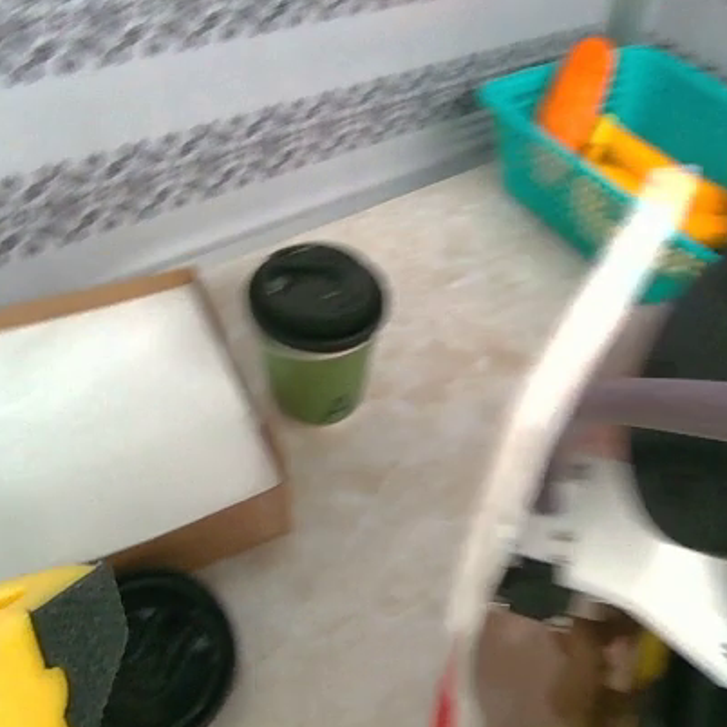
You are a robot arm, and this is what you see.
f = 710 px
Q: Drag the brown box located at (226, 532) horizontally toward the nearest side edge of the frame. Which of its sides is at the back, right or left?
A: right
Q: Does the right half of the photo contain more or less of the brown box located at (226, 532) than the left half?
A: less
